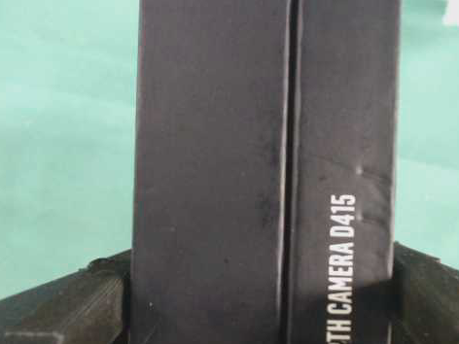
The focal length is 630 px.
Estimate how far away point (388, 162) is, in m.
0.10
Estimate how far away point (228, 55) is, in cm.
9.9
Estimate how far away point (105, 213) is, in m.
0.46
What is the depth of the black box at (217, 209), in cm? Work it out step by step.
Physical span ~ 2.4 cm
Edge pixels: (135, 208), (283, 211)
Span in pixels = sqrt((283 - 135)**2 + (211 - 208)**2) = 148 px
Depth = focal length * physical span / span in pixels = 630 * 2.4 / 148 = 10.2 cm
